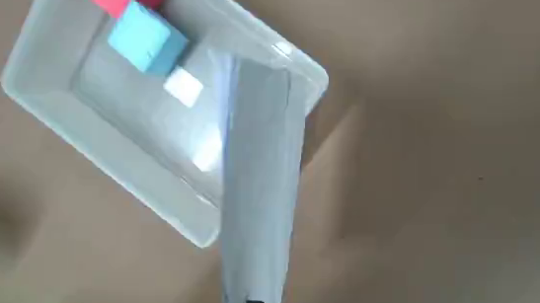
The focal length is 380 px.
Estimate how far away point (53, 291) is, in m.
0.634
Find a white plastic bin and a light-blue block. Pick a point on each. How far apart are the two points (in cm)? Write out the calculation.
White plastic bin: pixel (157, 144), depth ≈ 53.6 cm
Light-blue block: pixel (143, 37), depth ≈ 44.8 cm
Offset in the image plane ≈ 11.4 cm
Depth offset = 53.6 - 44.8 = 8.8 cm
Distance = sqrt(offset in the image plane^2 + depth offset^2) = sqrt(11.4^2 + 8.8^2) = 14.4 cm
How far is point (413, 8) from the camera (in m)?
0.437
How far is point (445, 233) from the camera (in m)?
0.486
